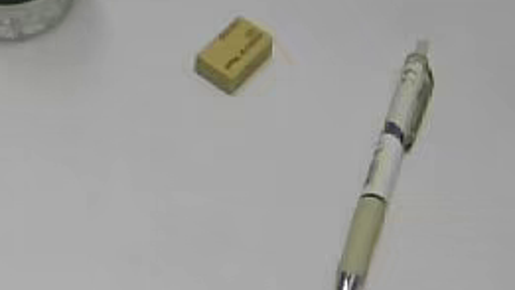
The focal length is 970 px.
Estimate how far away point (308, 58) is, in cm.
44.6
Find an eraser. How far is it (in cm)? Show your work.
Pixel: (233, 54)
Endpoints: (208, 80), (261, 27)
Size in the image = √((261 - 208)² + (80 - 27)²) = 75 px
Actual size ≈ 3.5 cm
Distance from the camera = focal length · actual size / size in the image = 970 · 3.5 / 75 = 45.3 cm
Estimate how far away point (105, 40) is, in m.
0.447
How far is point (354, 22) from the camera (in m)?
0.458
